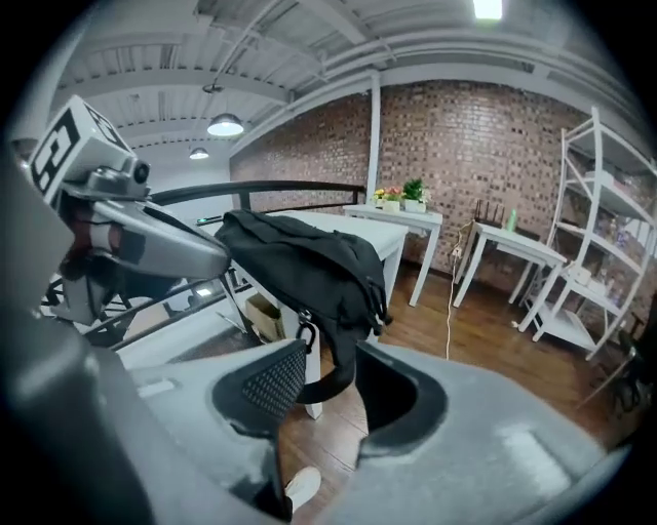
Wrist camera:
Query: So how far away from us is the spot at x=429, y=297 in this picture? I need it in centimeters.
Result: It's roughly 133.1 centimeters from the lens.
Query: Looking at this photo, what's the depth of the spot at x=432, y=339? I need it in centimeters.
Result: Somewhere near 91.6 centimeters.
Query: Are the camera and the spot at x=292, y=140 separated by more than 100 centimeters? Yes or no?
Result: Yes
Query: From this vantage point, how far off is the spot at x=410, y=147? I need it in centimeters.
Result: Depth: 141.5 centimeters.
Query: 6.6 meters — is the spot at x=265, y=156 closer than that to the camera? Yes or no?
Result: Yes
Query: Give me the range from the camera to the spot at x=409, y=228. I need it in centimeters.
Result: Its depth is about 108.7 centimeters.
